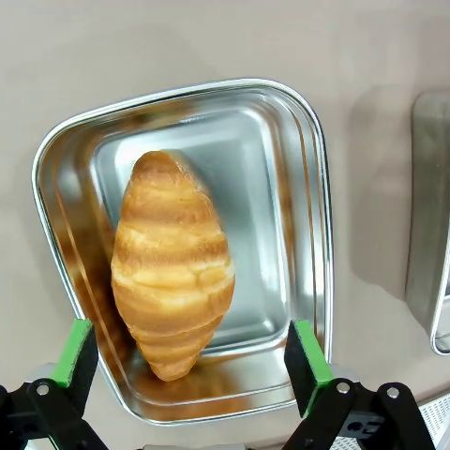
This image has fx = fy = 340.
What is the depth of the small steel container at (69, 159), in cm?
16.1
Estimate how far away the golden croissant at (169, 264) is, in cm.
18.3
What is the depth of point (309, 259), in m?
0.174
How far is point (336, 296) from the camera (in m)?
0.224
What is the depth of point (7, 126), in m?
0.182
